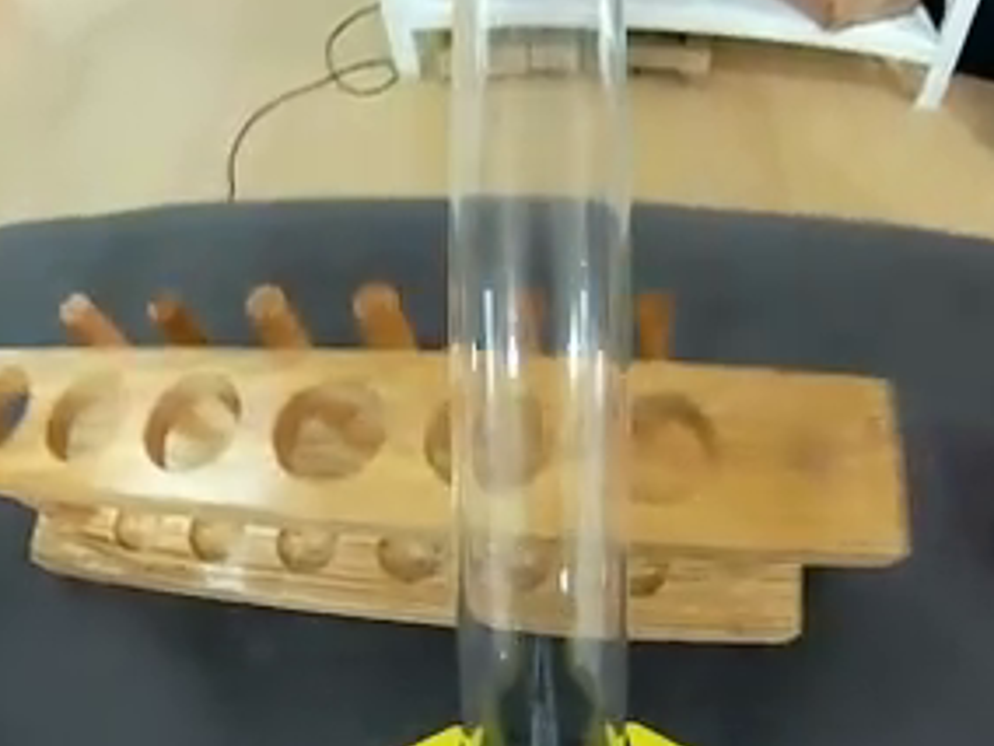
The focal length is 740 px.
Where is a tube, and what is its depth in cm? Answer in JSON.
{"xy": [537, 113], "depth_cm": 8.5}
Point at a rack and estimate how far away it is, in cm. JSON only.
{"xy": [740, 8], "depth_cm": 122.5}
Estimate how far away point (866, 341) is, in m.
0.24
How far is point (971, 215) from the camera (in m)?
1.23
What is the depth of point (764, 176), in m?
1.26
